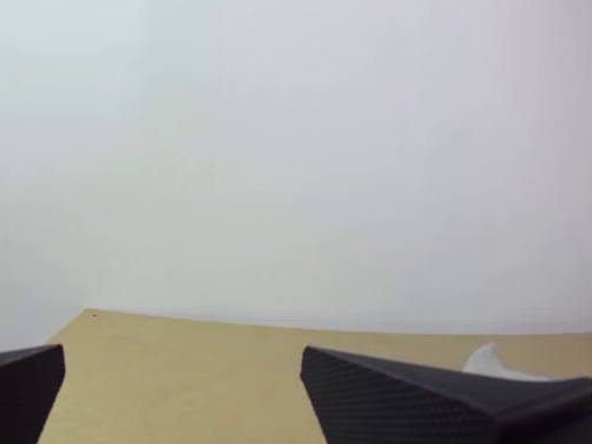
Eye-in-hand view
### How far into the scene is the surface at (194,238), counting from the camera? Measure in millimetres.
546 mm

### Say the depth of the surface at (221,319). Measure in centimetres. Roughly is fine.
56 cm

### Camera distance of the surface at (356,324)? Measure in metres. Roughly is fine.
0.59 m

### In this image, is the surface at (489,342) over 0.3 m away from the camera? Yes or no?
Yes

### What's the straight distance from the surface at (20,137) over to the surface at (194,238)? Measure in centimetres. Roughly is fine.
32 cm

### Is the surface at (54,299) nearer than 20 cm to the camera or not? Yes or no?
No

